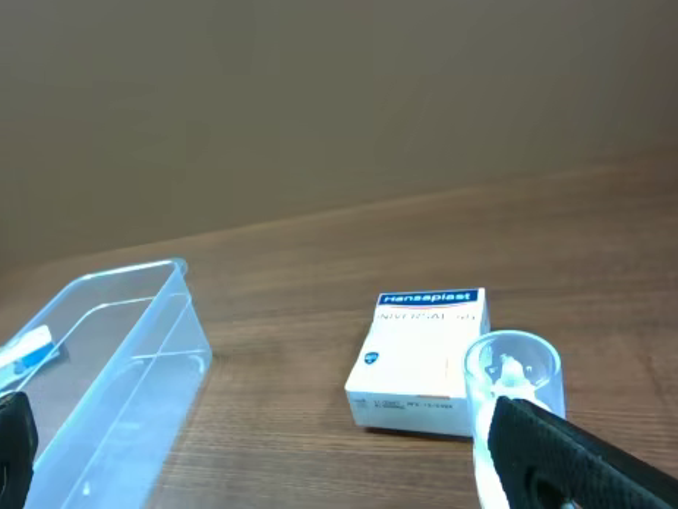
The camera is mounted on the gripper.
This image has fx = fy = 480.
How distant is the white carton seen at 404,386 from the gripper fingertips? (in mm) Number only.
212

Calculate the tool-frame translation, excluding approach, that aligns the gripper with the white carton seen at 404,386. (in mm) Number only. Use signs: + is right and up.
[77, -125]

